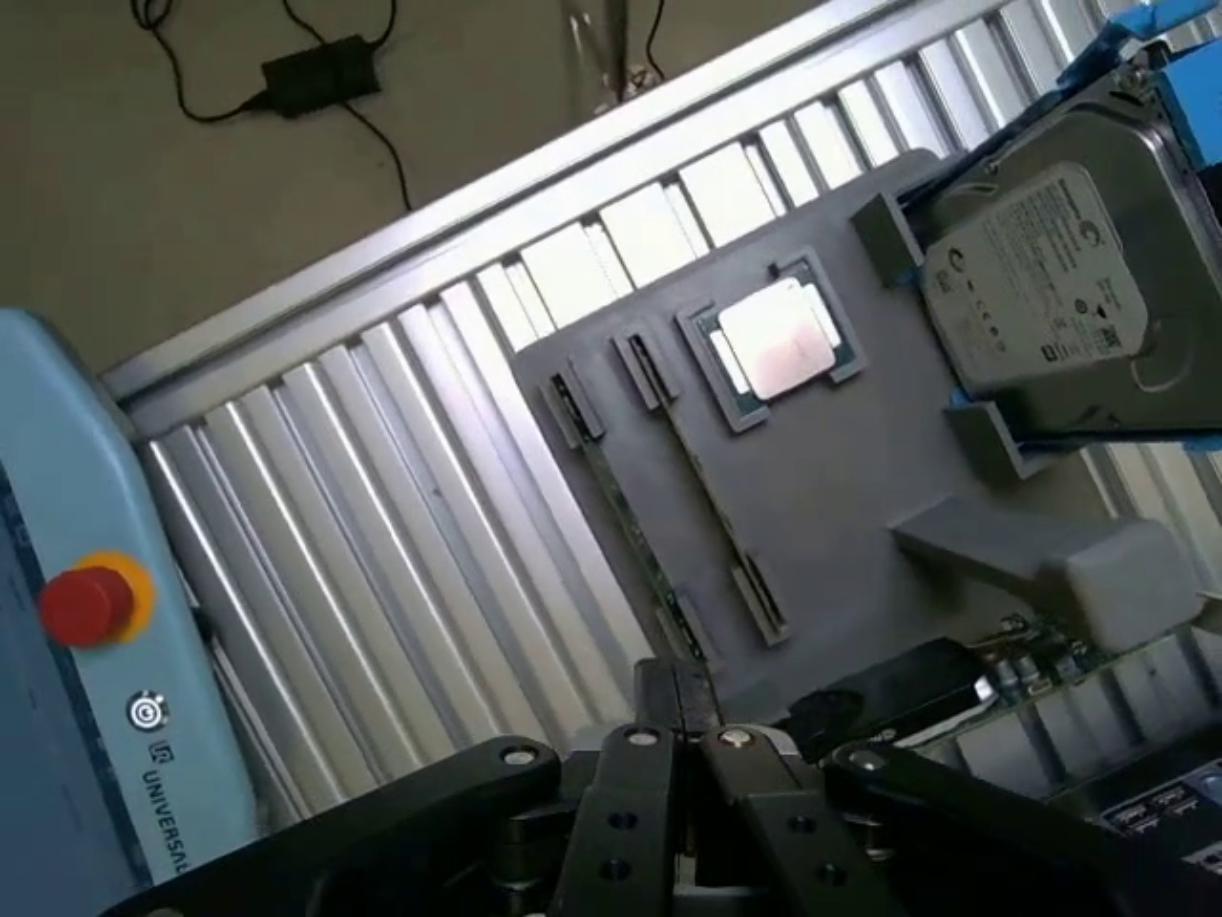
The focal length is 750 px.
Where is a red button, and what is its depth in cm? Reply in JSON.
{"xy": [86, 602], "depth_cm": 27.9}
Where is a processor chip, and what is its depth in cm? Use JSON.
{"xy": [774, 329], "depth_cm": 31.4}
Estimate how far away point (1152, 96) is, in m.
0.177
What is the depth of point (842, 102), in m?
0.332
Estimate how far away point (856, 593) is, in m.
0.332
